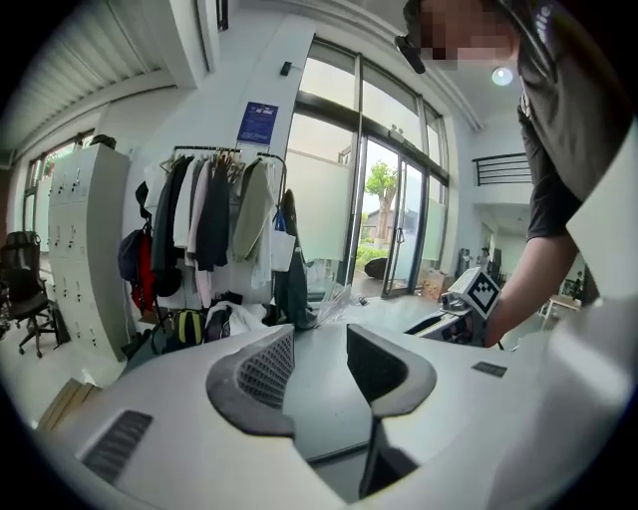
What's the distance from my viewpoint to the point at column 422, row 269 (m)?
2.75
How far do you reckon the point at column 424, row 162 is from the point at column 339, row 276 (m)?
2.73
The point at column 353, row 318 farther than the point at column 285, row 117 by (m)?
0.58
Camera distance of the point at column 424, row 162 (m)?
2.32
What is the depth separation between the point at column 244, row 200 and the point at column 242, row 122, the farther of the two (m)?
0.25
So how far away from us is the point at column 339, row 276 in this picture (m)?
2.06
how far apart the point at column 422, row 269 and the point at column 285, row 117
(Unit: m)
3.36
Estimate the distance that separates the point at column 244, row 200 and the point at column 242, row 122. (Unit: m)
0.98
